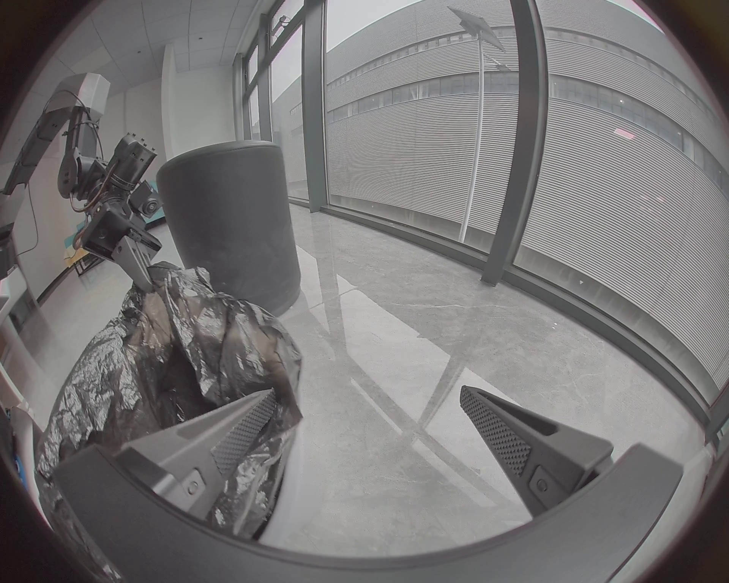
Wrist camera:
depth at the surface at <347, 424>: 268 millimetres
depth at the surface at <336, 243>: 897 millimetres
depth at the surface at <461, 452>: 217 millimetres
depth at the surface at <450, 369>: 343 millimetres
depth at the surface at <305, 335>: 424 millimetres
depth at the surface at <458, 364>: 351 millimetres
